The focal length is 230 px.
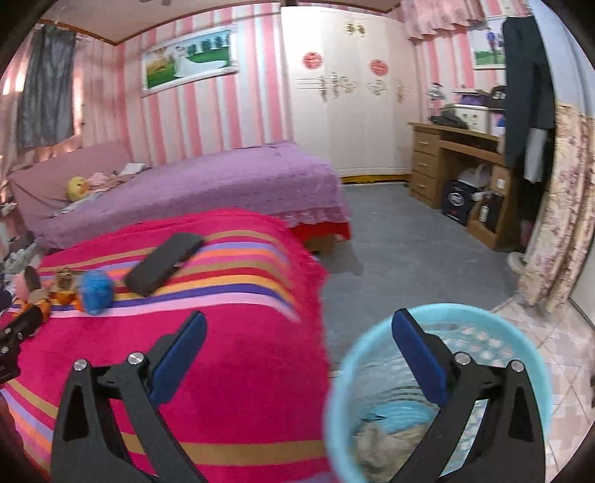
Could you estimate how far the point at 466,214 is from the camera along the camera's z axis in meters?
1.414

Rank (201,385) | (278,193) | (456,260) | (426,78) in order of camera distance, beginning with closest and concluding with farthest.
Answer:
(201,385) → (278,193) → (456,260) → (426,78)

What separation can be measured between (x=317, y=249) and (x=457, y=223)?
1219mm

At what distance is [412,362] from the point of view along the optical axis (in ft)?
0.268

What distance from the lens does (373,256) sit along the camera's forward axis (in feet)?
4.046

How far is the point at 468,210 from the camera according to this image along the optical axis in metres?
1.388

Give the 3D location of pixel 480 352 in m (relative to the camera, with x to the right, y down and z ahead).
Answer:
(0.243, 0.145, 0.206)

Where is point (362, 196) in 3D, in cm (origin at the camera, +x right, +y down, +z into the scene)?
(61.3, -45.2, 210.4)

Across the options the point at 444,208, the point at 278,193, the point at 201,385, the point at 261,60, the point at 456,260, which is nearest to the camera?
the point at 201,385

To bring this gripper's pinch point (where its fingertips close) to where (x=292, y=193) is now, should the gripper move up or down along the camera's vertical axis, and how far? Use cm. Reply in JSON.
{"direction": "up", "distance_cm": 26.4}

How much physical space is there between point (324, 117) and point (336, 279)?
1806 millimetres

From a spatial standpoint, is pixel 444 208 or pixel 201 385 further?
pixel 444 208

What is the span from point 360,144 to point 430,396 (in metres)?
2.601

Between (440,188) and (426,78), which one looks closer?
(440,188)

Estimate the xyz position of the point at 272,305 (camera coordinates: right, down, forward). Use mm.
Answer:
(-31, 75, 272)

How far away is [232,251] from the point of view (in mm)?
353

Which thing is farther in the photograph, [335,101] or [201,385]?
[335,101]

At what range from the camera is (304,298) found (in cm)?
37.9

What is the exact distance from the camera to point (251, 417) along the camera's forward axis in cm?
14.1

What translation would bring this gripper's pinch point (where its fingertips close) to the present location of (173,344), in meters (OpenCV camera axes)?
(-0.053, 0.005, -0.051)

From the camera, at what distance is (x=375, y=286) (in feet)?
3.324

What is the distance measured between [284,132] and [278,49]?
1186 millimetres

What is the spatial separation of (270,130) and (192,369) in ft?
9.648

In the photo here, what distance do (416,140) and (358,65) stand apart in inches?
41.87

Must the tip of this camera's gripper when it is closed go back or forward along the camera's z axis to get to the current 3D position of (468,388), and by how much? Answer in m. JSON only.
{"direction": "back", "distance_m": 0.083}

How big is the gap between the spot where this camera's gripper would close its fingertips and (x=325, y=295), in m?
0.891

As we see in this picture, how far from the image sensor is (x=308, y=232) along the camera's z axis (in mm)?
1121
